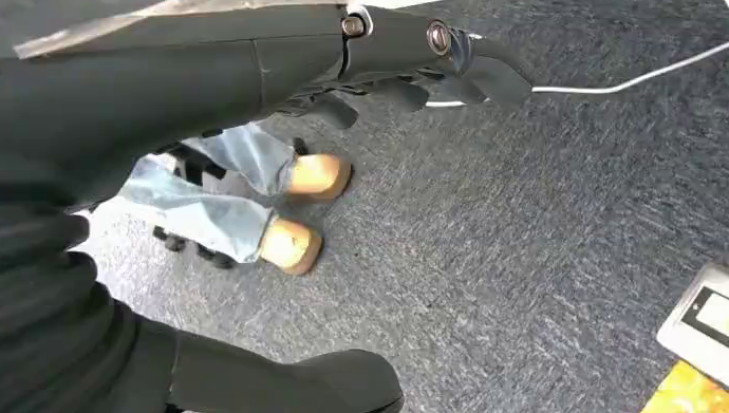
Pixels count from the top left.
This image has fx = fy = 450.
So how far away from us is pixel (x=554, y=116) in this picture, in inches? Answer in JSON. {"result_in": 28.4}
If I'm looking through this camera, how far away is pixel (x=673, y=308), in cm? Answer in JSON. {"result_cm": 48.4}
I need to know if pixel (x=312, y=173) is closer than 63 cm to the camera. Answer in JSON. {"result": false}
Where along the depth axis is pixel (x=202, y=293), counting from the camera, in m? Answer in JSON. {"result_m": 1.119}
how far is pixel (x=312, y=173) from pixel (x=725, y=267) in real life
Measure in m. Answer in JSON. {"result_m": 0.741}
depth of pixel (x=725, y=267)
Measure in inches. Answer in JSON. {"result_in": 18.6}
